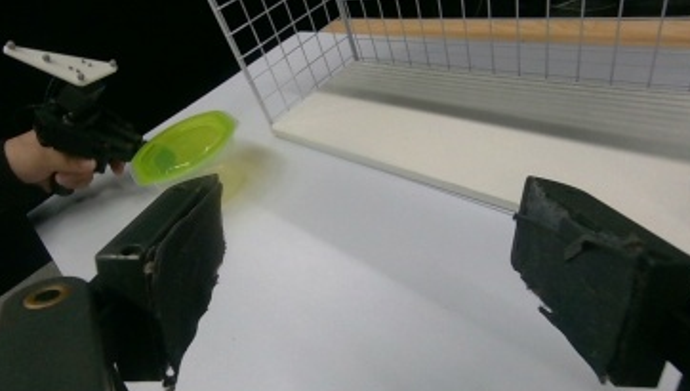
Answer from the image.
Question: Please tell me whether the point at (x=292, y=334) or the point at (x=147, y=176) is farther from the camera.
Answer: The point at (x=147, y=176)

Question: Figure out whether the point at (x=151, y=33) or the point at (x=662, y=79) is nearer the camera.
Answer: The point at (x=662, y=79)

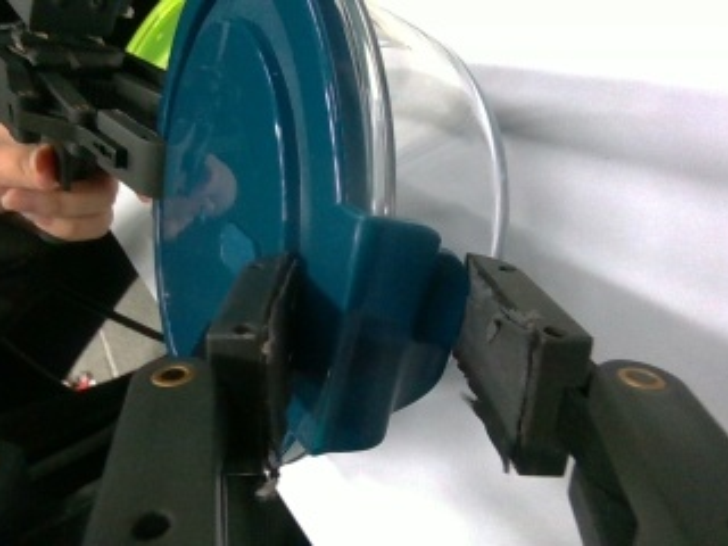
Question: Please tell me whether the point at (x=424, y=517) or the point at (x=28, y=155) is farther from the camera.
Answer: The point at (x=28, y=155)

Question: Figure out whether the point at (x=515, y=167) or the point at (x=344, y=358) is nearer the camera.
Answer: The point at (x=344, y=358)

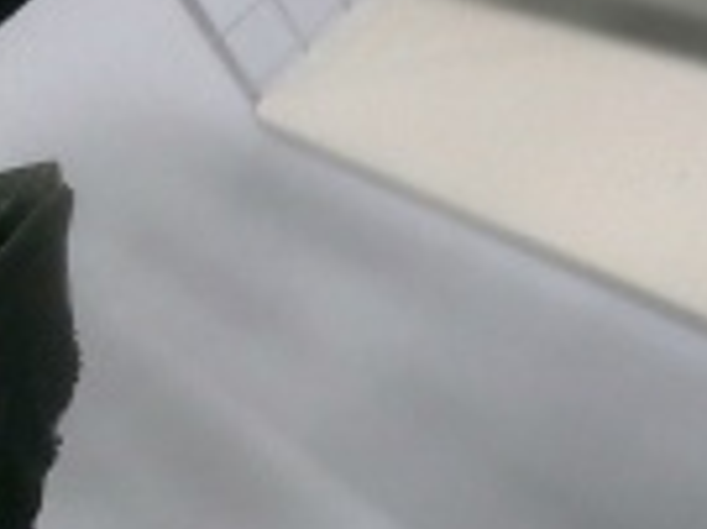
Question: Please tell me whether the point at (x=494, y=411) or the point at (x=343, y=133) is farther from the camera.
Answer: The point at (x=343, y=133)

